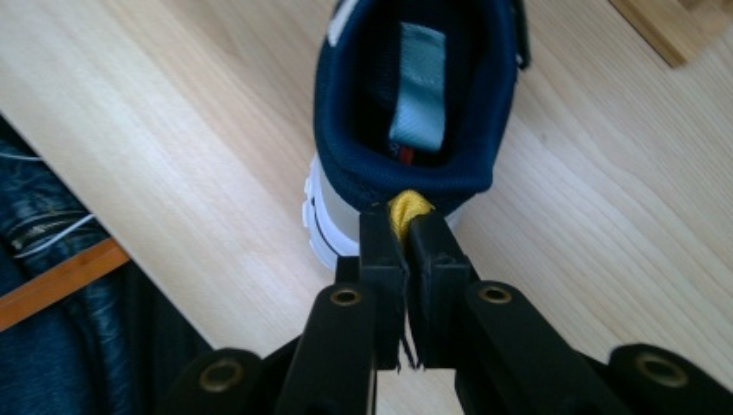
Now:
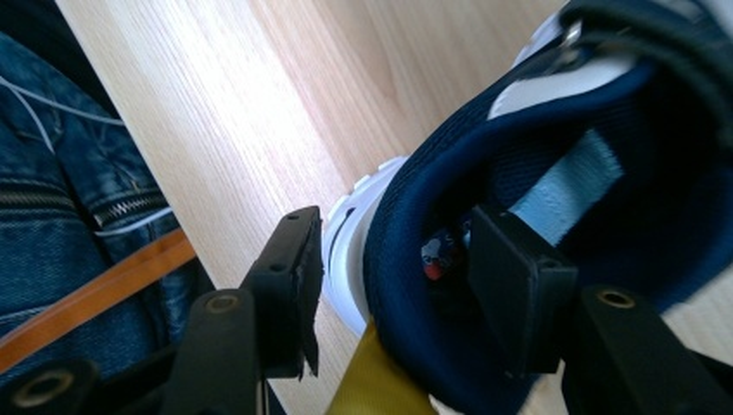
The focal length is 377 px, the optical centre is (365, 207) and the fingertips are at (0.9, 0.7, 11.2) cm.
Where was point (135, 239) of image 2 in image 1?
[55, 256]
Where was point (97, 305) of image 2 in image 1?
[17, 314]
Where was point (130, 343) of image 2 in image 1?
[57, 350]
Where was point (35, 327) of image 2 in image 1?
out of view
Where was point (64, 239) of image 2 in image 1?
out of view
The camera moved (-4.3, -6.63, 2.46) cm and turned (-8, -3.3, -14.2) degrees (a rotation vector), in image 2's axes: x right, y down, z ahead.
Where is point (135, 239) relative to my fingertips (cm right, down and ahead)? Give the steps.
Match in image 1: (55, 256)
Lens distortion: small
Corrected for the turn = (55, 256) rotated by (8, 3.3, 14.2) degrees = (92, 131)
Parallax in y = 131 - 239 = -108 px
Pixels from centre = 131 - 207 = -76 px
Depth = (focal length * move down - pixels from centre * move ahead) / parallax = (377 * (-6.63) - (-76) * 2.46) / (-108) = (-2499.51 - (-186.96)) / (-108) = -2312.55 / (-108) = 21.4 cm
Right of the camera = (x - centre x) * depth / focal length = (135 - 365) * 21.4 / 377 = -13.1 cm
Down from the camera = (y - centre y) * depth / focal length = (239 - 207) * 21.4 / 377 = 1.8 cm
From the fingertips = (right, down, depth) - fingertips = (-13.1, 1.8, 21.4) - (0.9, 0.7, 11.2) = (-14.0, 1.1, 10.2) cm
If I closed now, would that point be between the fingertips? no
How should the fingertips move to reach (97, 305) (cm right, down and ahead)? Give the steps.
Match in image 1: (17, 314)
Lens distortion: small
Corrected for the turn = (17, 314) rotated by (8, 3.3, 14.2) degrees = (51, 176)
Parallax in y = 176 - 305 = -129 px
Pixels from centre = 176 - 207 = -31 px
Depth = (focal length * move down - pixels from centre * move ahead) / parallax = (377 * (-6.63) - (-31) * 2.46) / (-129) = (-2499.51 - (-76.26)) / (-129) = -2423.25 / (-129) = 18.8 cm
Right of the camera = (x - centre x) * depth / focal length = (97 - 365) * 18.8 / 377 = -13.4 cm
Down from the camera = (y - centre y) * depth / focal length = (305 - 207) * 18.8 / 377 = 4.9 cm
From the fingertips = (right, down, depth) - fingertips = (-13.4, 4.9, 18.8) - (0.9, 0.7, 11.2) = (-14.3, 4.2, 7.6) cm
If I closed now, would that point be between the fingertips? no
